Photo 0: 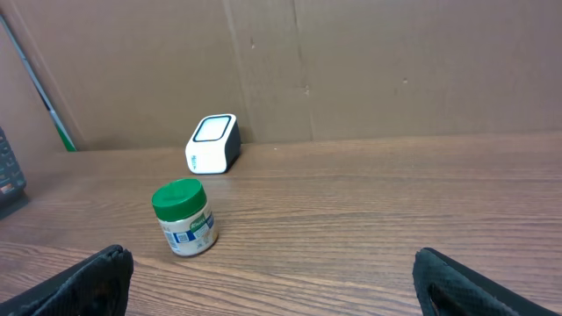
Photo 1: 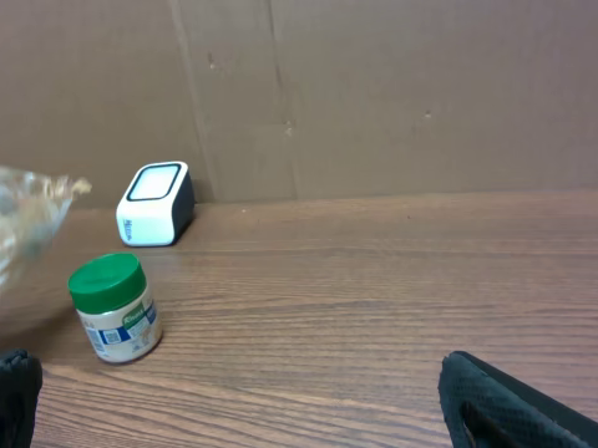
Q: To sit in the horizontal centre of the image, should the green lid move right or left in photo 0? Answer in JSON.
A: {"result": "right"}
